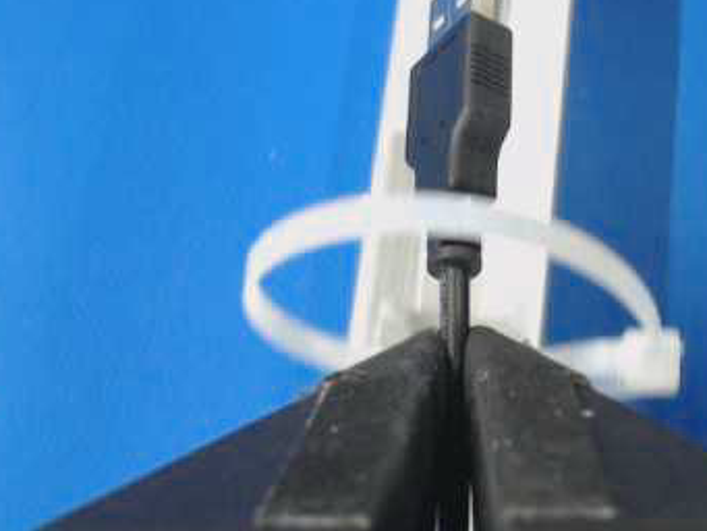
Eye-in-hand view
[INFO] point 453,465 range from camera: 13.0 cm
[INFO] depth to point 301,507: 10.0 cm
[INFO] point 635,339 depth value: 18.3 cm
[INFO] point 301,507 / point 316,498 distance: 0.2 cm
